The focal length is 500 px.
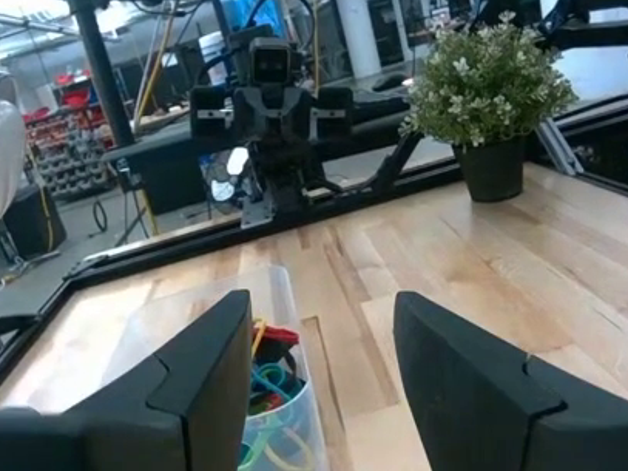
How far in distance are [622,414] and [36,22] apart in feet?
13.944

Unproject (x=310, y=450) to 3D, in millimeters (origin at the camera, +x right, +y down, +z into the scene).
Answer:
(-2, 120, 281)

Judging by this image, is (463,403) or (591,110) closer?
(463,403)

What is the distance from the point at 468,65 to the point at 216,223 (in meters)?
0.329

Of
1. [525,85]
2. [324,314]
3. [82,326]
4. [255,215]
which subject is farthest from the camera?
[255,215]

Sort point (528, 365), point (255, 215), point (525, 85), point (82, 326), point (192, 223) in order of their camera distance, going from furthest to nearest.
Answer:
point (192, 223) > point (255, 215) > point (525, 85) > point (82, 326) > point (528, 365)

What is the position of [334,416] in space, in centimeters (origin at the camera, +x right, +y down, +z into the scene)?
(1.1, 10.6, 29.8)

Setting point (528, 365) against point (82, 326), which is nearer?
point (528, 365)

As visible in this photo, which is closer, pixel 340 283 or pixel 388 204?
pixel 340 283

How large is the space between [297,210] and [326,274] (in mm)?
151

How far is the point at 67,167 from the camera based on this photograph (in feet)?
11.028

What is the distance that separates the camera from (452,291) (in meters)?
0.377

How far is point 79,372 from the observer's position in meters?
0.396

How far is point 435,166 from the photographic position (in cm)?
60.4

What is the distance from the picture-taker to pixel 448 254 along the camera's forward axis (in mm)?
424

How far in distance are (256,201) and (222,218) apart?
61 mm

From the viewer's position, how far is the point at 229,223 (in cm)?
59.6

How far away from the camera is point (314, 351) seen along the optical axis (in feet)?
1.158

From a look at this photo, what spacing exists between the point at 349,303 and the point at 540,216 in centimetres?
18.5

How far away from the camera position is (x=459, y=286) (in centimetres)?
38.2

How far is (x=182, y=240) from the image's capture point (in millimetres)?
588

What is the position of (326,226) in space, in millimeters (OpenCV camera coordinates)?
(12, -10, 526)

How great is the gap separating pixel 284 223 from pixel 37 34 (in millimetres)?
3798
